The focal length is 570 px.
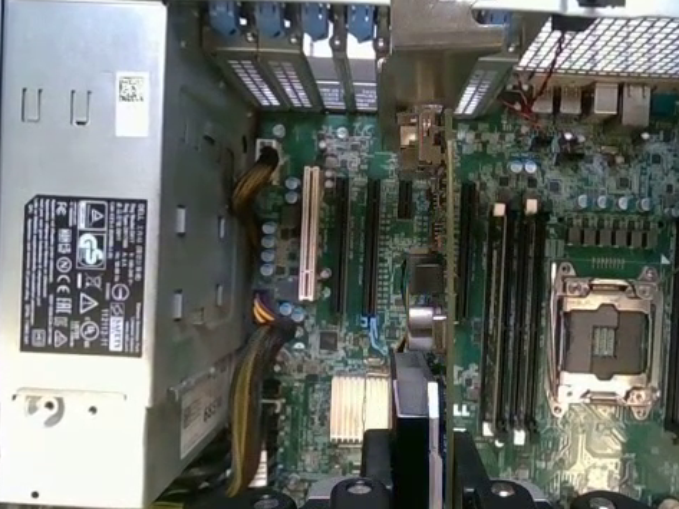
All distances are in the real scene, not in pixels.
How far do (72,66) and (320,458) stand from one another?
27.1 centimetres

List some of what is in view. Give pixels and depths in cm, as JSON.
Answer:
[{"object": "motherboard", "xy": [593, 198], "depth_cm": 36.1}, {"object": "gpu", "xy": [417, 405], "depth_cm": 13.1}]

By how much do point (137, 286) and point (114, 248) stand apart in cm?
1.8

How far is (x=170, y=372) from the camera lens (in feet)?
0.834

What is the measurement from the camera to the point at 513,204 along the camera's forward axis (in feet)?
1.179

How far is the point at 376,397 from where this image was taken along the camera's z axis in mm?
367

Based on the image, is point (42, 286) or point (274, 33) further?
point (274, 33)

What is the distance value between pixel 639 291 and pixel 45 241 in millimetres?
338

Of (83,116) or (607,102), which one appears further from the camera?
(607,102)

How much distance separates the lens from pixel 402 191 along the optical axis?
36.2 centimetres

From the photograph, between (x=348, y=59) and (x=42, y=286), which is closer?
(x=42, y=286)

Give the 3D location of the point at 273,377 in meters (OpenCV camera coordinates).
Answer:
(-0.043, 0.082, 0.377)

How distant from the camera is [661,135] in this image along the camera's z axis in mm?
359

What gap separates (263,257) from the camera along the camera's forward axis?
37.3 centimetres

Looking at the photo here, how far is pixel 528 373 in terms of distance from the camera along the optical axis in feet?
1.191

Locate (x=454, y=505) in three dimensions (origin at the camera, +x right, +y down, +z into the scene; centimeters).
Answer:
(2.5, 5.6, 12.2)

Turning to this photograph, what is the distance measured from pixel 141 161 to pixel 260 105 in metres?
0.142

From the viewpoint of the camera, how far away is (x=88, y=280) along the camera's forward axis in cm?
23.7
